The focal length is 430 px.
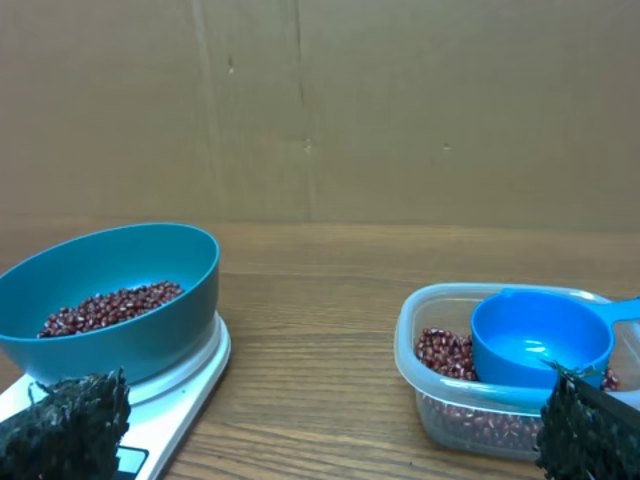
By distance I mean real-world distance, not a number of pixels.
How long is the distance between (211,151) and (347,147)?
0.20 metres

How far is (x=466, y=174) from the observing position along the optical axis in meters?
0.57

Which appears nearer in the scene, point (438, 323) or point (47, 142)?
point (438, 323)

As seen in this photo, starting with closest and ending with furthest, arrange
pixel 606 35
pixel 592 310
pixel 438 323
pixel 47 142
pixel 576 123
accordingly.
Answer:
pixel 592 310 → pixel 438 323 → pixel 606 35 → pixel 576 123 → pixel 47 142

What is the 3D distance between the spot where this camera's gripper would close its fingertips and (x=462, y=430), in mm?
211

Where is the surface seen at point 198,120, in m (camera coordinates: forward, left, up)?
(0.632, 0.176, 0.172)

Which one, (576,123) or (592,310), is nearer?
(592,310)

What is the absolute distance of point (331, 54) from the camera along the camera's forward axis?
55.2cm

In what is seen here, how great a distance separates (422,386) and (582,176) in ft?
1.43

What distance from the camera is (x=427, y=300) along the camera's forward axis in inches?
13.00

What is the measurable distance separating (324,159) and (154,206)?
0.30 metres

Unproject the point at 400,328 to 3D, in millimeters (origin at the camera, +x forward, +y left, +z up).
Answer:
(294, -55, -61)

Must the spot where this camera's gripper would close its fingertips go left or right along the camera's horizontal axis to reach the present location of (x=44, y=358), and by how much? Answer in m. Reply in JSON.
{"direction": "left", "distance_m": 0.171}

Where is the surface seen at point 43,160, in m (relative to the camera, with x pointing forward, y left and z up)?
(0.721, 0.450, 0.129)

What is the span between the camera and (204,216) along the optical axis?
2.288ft

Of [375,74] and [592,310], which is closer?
[592,310]

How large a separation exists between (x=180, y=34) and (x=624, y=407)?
25.28 inches

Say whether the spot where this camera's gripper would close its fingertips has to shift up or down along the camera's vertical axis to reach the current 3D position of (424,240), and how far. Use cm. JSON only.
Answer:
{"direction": "up", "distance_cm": 3.3}

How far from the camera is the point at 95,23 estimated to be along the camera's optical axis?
604 mm

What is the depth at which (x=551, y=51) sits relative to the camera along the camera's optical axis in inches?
19.43

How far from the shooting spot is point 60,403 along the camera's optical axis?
0.251 feet

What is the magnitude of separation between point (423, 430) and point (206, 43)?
53.6 centimetres

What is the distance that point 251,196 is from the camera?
664 mm

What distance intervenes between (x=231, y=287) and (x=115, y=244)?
139 millimetres

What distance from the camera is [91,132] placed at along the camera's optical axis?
0.68m

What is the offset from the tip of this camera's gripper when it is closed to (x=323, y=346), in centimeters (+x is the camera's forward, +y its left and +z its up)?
(30.2, 0.1, -6.3)

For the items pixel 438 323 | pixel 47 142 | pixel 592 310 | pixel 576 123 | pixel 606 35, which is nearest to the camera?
pixel 592 310
